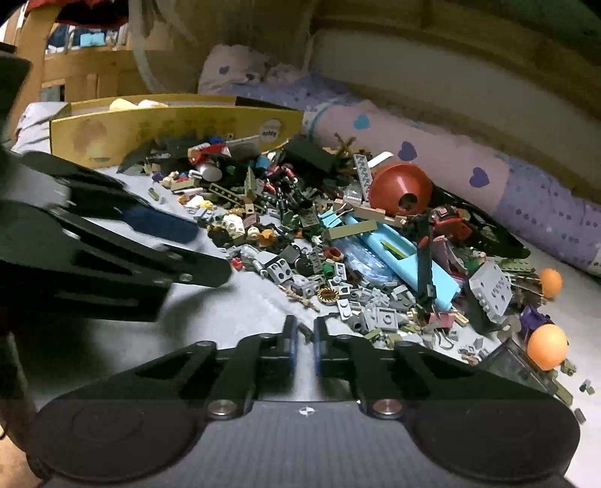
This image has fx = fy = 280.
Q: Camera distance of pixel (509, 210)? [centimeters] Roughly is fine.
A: 46 centimeters.
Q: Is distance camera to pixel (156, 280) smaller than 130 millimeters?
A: Yes.
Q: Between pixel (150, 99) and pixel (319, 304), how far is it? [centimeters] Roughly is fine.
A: 74 centimeters.
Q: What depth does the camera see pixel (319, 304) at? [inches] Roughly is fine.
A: 8 inches.
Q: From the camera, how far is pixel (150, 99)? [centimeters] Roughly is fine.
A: 58 centimeters.
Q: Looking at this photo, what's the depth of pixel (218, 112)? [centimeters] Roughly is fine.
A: 44 centimeters.
